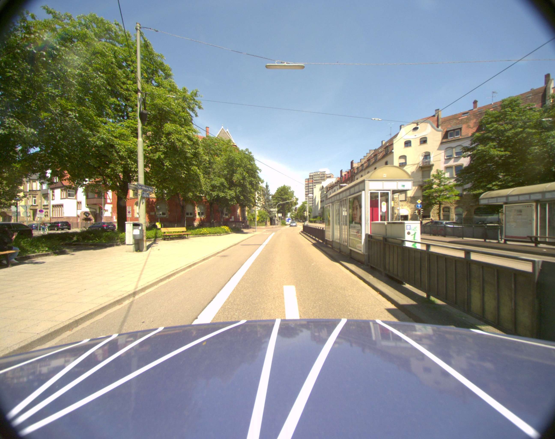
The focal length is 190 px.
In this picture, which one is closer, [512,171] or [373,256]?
[373,256]

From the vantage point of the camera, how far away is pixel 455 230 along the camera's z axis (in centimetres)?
1367

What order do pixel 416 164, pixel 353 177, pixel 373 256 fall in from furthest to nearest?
pixel 353 177, pixel 416 164, pixel 373 256

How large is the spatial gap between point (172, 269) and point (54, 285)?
102 inches

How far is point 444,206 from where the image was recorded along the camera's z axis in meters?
34.6

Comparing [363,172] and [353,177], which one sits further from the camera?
[353,177]

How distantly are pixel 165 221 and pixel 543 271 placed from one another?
123 ft

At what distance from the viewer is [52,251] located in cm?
755

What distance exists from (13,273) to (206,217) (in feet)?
105

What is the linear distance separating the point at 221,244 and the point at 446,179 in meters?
40.7

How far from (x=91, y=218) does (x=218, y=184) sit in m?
40.6

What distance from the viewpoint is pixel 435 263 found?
10.1ft

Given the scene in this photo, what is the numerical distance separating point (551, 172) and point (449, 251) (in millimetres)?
14122

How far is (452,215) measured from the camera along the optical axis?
1331 inches

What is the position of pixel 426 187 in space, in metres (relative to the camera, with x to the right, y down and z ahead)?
(25.76, -5.91, 33.97)

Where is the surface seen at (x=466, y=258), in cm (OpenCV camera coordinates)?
(779, 151, 807)

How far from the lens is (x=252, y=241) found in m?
15.5

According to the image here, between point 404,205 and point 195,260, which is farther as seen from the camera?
point 404,205

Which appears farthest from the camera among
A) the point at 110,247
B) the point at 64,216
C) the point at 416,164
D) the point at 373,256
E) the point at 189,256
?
the point at 64,216

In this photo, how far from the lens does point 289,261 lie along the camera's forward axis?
7670 millimetres

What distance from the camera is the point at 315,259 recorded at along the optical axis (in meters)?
8.15

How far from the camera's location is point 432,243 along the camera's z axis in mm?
12813

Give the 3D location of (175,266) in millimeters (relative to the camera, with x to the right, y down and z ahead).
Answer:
(-3619, 1580, 6866)
